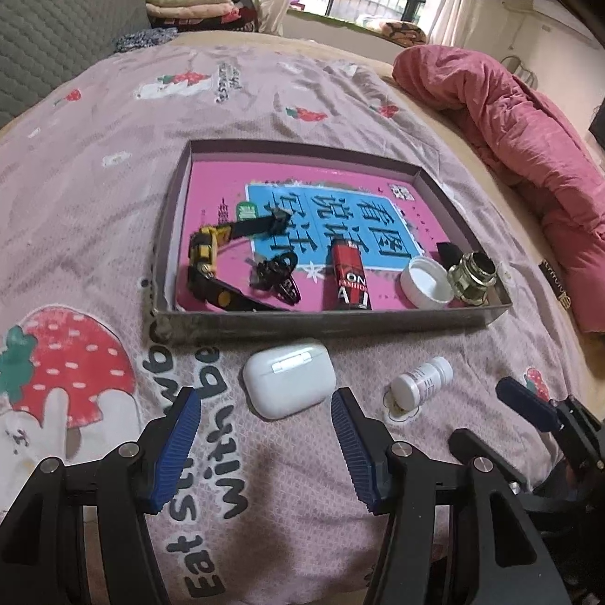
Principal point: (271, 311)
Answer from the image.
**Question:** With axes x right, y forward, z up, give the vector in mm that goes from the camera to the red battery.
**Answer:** (57, 197, 30)

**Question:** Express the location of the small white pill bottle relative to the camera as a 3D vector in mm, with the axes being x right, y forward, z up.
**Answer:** (107, 177, -45)

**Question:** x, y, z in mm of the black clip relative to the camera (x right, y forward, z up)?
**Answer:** (4, 195, 30)

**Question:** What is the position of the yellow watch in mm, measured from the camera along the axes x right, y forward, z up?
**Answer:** (-36, 167, 40)

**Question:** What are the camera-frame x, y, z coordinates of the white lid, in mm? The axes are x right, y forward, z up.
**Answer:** (141, 226, 33)

